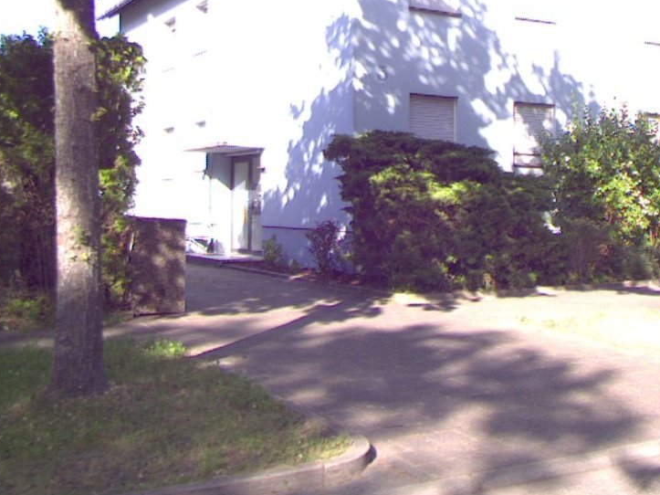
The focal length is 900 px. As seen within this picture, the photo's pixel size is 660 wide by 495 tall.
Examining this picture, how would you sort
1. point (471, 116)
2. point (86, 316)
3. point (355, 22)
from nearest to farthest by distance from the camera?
point (86, 316)
point (355, 22)
point (471, 116)

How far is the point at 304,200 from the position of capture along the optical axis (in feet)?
55.2

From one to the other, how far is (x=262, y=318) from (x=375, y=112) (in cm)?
601

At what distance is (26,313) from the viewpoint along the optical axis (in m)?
10.1

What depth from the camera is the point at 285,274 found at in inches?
607

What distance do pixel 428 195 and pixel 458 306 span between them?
176 centimetres

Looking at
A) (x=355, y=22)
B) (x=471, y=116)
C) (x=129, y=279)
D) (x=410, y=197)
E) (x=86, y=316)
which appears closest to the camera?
(x=86, y=316)

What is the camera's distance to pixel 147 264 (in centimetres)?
1091

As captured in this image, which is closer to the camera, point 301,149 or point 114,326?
point 114,326

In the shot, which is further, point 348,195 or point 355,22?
point 355,22

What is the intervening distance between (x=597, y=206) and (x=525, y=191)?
3.00 metres

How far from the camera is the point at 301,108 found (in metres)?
16.9

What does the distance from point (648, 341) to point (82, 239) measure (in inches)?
218

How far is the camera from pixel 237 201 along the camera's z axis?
20.7m

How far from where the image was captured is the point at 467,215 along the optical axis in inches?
513

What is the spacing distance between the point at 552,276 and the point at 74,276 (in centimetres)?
923

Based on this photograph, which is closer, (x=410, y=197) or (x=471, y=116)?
(x=410, y=197)

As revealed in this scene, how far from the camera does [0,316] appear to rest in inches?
393

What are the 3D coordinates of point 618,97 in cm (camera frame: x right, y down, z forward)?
(549, -274, 1666)

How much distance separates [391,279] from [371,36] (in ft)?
15.1

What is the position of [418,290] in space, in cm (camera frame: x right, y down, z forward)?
(126, 58, 1266)

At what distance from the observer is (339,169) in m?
15.7

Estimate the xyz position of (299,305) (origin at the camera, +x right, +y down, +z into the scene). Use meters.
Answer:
(-0.37, 0.70, 11.49)
